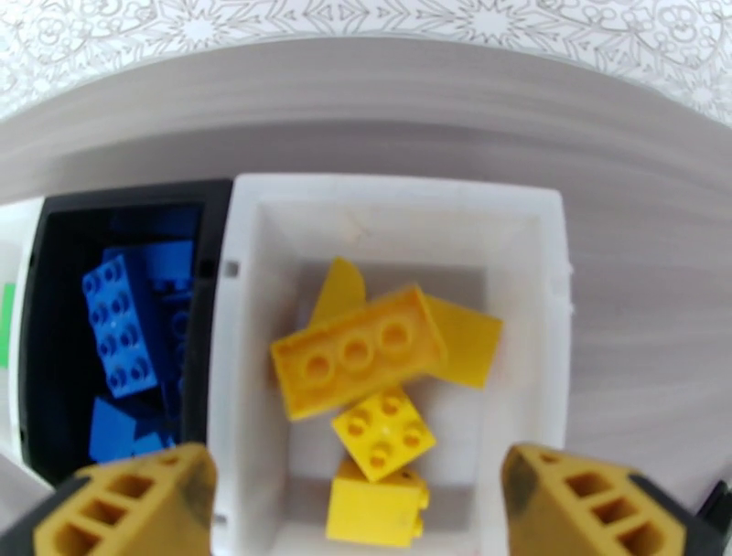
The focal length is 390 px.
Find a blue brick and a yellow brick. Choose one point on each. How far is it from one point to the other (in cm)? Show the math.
Blue brick: pixel (125, 321), depth ≈ 15.3 cm
Yellow brick: pixel (344, 358), depth ≈ 14.5 cm
Offset across the image ≈ 10.5 cm
Depth offset = 15.3 - 14.5 = 0.8 cm
Total distance = √(offset across the image² + depth offset²) = √(10.5² + 0.8²) = 10.5 cm
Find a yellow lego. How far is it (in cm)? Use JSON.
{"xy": [367, 512], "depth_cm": 14.5}
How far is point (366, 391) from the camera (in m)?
0.144
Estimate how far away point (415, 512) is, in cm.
14.4
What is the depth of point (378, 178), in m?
0.128
